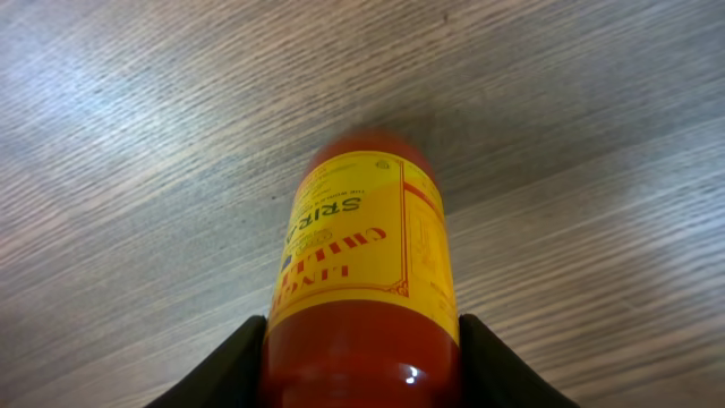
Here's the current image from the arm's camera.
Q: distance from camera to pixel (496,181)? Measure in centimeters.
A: 20.2cm
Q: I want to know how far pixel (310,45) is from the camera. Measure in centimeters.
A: 17.7cm
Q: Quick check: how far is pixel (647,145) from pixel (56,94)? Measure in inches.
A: 12.2in
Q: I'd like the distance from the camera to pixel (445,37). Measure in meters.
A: 0.175m
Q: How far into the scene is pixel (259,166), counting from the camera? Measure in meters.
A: 0.200m
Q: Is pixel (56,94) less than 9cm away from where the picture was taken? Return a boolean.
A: false
